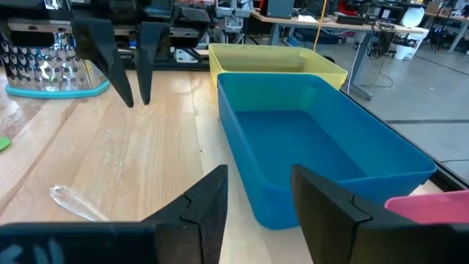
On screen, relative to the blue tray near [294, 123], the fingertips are lower.
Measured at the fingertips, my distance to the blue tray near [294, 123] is 12.3 inches.
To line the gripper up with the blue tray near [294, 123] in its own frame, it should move 3.5 inches right and 2.8 inches down.
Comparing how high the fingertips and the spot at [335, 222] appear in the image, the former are higher.
